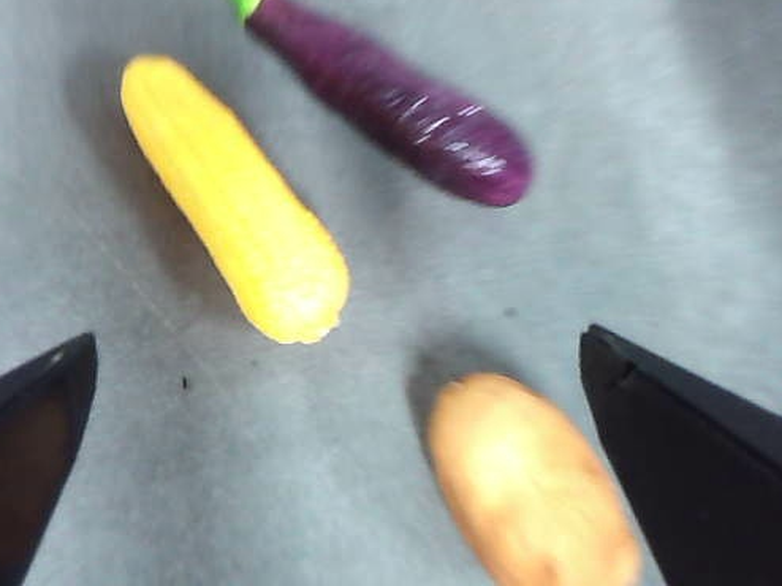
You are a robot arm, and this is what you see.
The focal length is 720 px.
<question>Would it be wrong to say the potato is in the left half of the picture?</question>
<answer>Yes</answer>
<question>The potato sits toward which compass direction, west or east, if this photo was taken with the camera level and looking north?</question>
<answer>East</answer>
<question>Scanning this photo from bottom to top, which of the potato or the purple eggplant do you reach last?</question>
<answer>The purple eggplant</answer>
